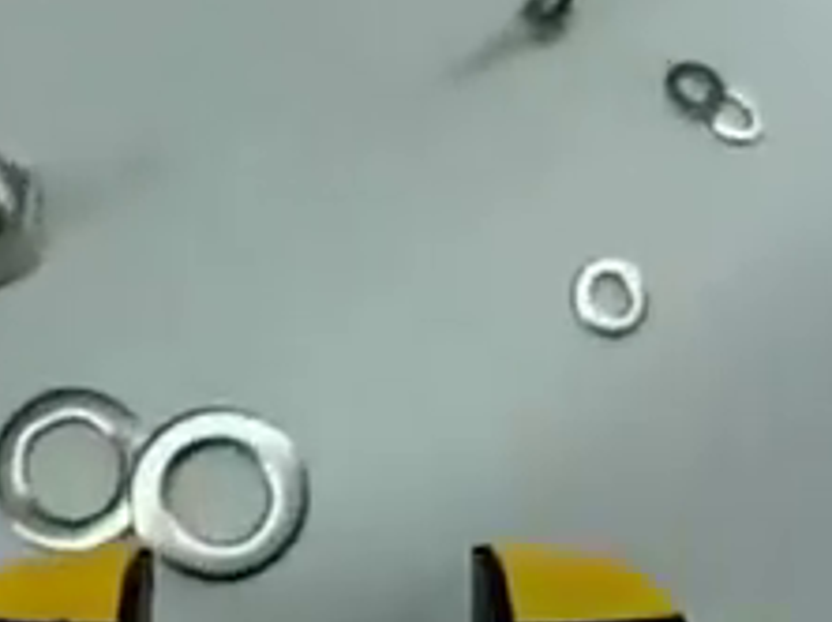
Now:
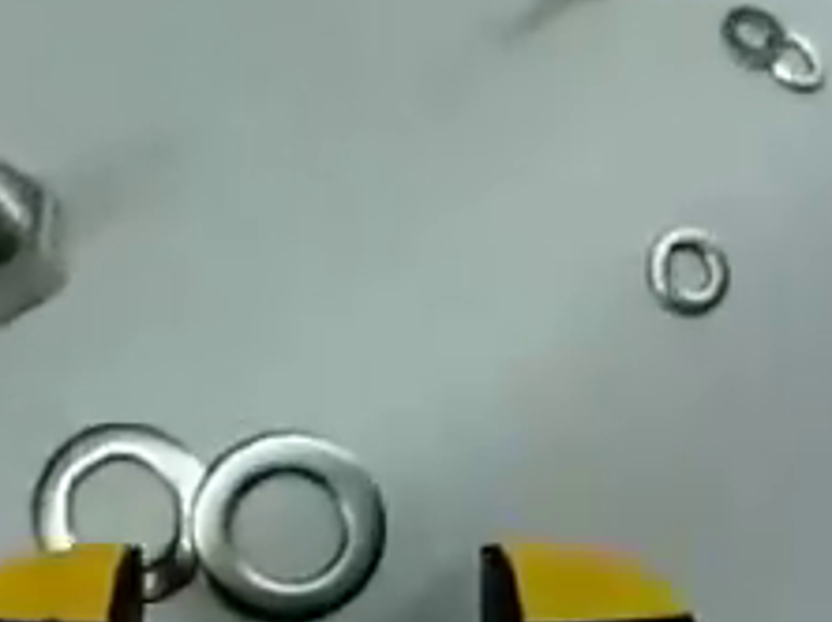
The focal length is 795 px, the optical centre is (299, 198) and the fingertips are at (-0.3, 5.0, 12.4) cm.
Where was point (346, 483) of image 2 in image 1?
[275, 458]
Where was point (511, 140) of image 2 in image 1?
[454, 169]
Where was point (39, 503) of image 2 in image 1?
out of view
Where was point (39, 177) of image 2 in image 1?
[27, 169]
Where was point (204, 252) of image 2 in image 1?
[168, 246]
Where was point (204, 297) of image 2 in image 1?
[164, 285]
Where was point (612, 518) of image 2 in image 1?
[529, 517]
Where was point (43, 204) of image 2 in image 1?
[28, 191]
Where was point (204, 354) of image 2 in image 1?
[166, 336]
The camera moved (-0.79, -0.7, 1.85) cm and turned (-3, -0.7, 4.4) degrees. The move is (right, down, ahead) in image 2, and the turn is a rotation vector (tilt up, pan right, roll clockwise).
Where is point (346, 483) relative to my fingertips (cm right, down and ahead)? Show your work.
Same point in image 1: (275, 458)
Lens distortion: small
Without the rotation = (275, 458) rotated by (3, 0.7, -4.4) degrees = (303, 413)
Disparity in y = 413 − 483 = -70 px
Pixels from centre = 413 − 198 = 215 px
Depth = (focal length × move down − pixels from centre × move ahead) / disparity = (795 × (-0.7) − 215 × 1.85) / (-70) = (-556.5 − 397.75) / (-70) = -954.25 / (-70) = 13.6 cm
Right of the camera ≈ 0.8 cm
Down from the camera ≈ 5.1 cm
Offset = (right, down, depth) − fingertips = (0.8, 5.1, 13.6) − (-0.3, 5.0, 12.4) = (1.1, 0.1, 1.2) cm
Between the fingers? maybe
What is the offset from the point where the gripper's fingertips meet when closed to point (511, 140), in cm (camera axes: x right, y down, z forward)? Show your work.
Same point in image 1: (454, 169)
Lens distortion: small
Without the rotation = (454, 169) rotated by (3, 0.7, -4.4) degrees = (460, 115)
Disparity in x = 460 − 511 = -51 px
Pixels from centre = 460 − 299 = 161 px
Depth = (focal length × move right − pixels from centre × move ahead) / disparity = (795 × (-0.79) − 161 × 1.85) / (-51) = (-628.05 − 297.85) / (-51) = -925.9 / (-51) = 18.2 cm
Right of the camera ≈ 5.0 cm
Down from the camera ≈ -1.4 cm
Offset = (right, down, depth) − fingertips = (5.0, -1.4, 18.2) − (-0.3, 5.0, 12.4) = (5.3, -6.4, 5.8) cm
Between the fingers? no
